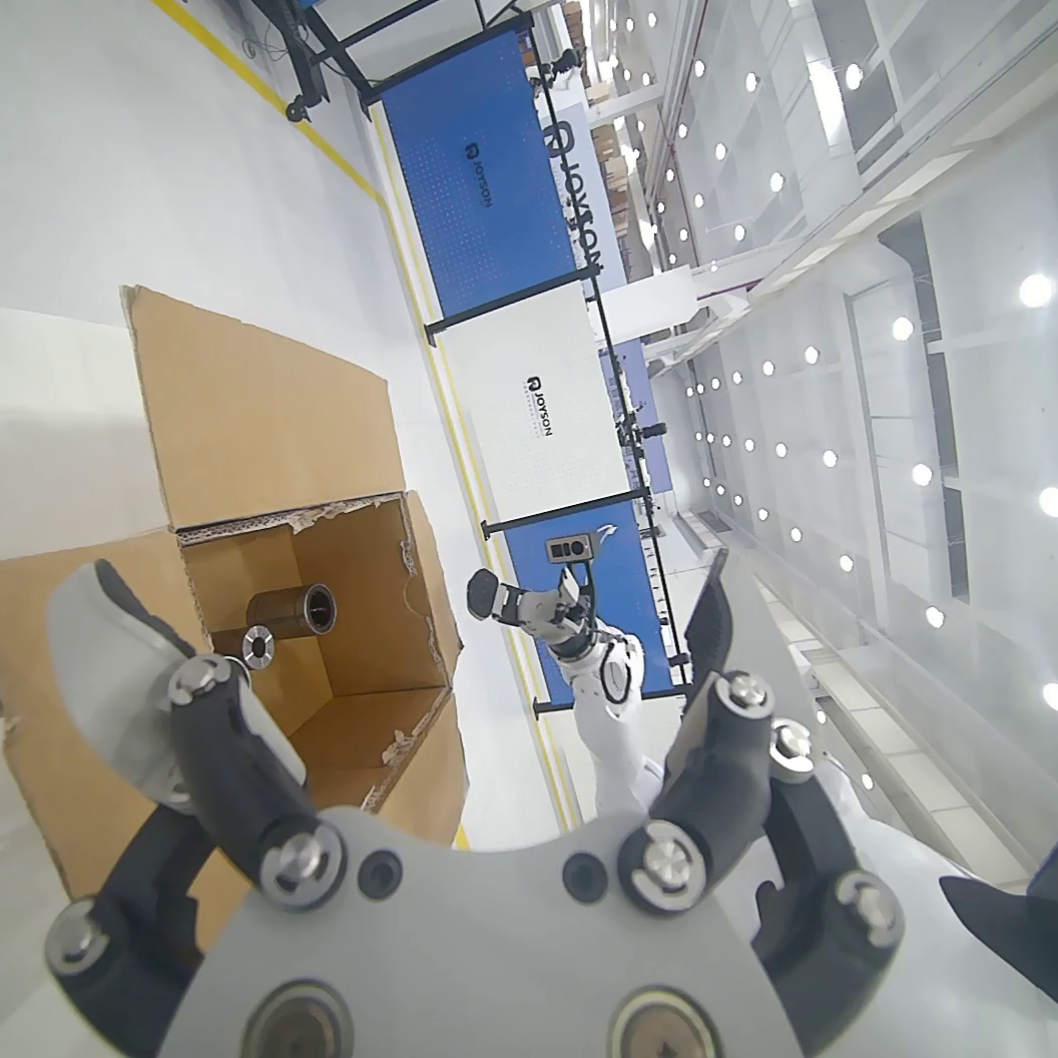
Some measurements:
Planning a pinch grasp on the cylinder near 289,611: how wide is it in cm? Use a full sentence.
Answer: In reality, the cylinder near 289,611 is 4.9 cm wide.
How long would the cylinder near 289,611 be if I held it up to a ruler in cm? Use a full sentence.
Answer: Measured end to end, the cylinder near 289,611 is approximately 8.4 cm.
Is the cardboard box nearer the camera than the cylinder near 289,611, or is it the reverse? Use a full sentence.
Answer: Looking at the cardboard box and the cylinder near 289,611, what sits nearer the lens is the cardboard box.
